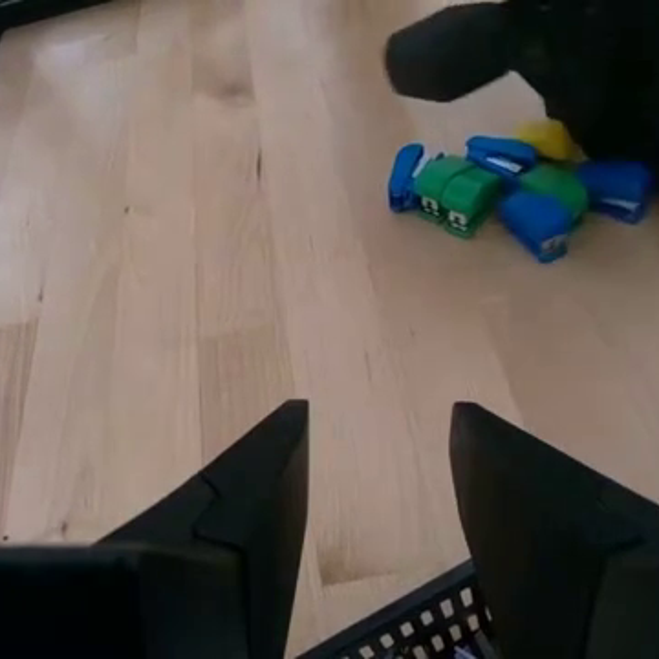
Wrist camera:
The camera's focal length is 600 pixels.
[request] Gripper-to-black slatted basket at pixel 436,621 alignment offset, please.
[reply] right 2.1 centimeters, down 8.6 centimeters
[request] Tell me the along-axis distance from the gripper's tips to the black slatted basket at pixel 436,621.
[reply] approximately 3.7 centimeters
